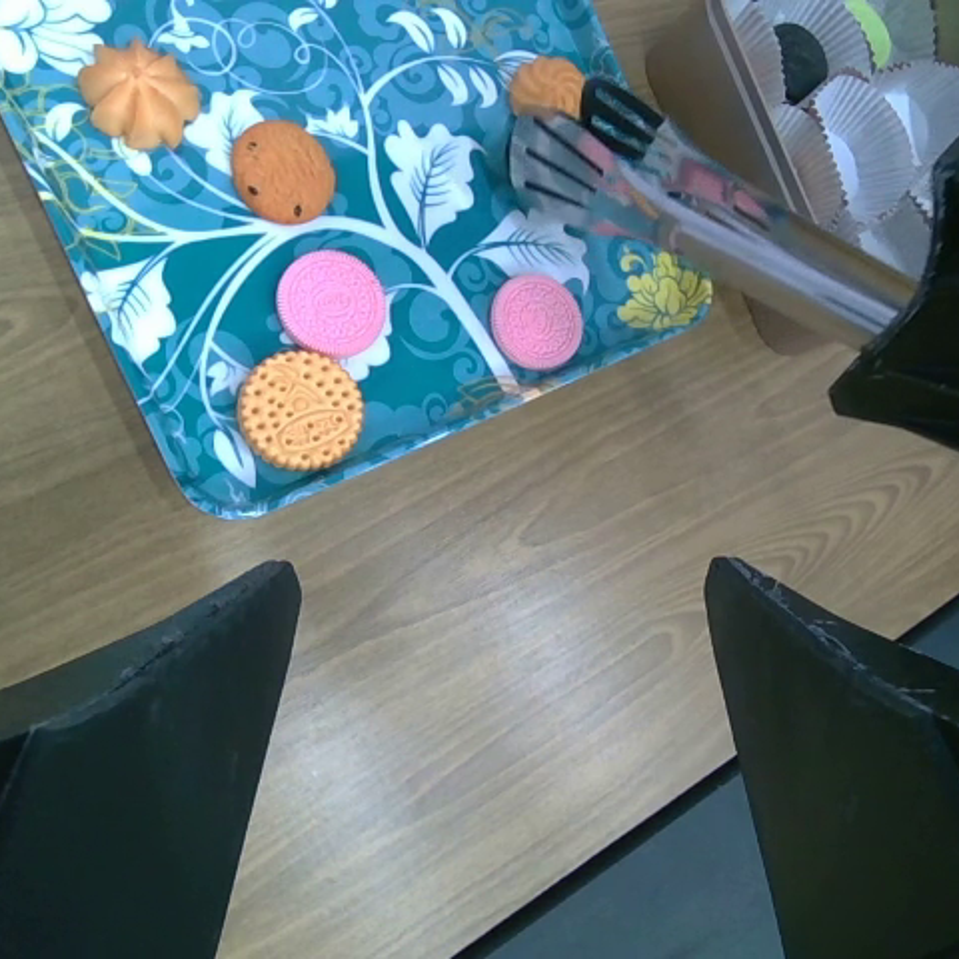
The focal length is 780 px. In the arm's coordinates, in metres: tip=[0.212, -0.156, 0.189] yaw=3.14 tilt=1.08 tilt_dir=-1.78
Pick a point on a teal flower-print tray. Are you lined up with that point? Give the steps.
Teal flower-print tray: at (396, 84)
Going straight down, the gripper lands at: (341, 595)
Gap right in the picture ≈ 0.016 m
Gap up in the picture ≈ 0.225 m
Picture right, in the arm's axes = (cos(yaw), sin(yaw)) = (cos(3.14), sin(3.14)) = (-1.000, 0.002)
Picture up, in the arm's axes = (-sin(yaw), cos(yaw)) = (-0.002, -1.000)
Move = gap right × picture right + gap up × picture up = 0.016 × (-1.000, 0.002) + 0.225 × (-0.002, -1.000) = (-0.016, -0.225) m
New position = tip + move = (0.212, -0.156) + (-0.016, -0.225) = (0.196, -0.381) m
Length of the move = √((-0.016)² + (-0.225)²) = 0.226 m
Lined up (within 0.02 m)? 0.226 ≥ 0.02, so no
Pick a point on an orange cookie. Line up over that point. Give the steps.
Orange cookie: at (286, 180)
Going straight down, the gripper lands at: (341, 595)
Gap right in the picture ≈ -0.030 m
Gap up in the picture ≈ 0.166 m
Picture right, in the arm's axes = (cos(yaw), sin(yaw)) = (cos(3.14), sin(3.14)) = (-1.000, 0.002)
Picture up, in the arm's axes = (-sin(yaw), cos(yaw)) = (-0.002, -1.000)
Move = gap right × picture right + gap up × picture up = -0.030 × (-1.000, 0.002) + 0.166 × (-0.002, -1.000) = (0.030, -0.166) m
New position = tip + move = (0.212, -0.156) + (0.030, -0.166) = (0.242, -0.322) m
Length of the move = √(0.030² + (-0.166)²) = 0.169 m
Lined up before moving (within 0.02 m)? 0.169 ≥ 0.02, so no
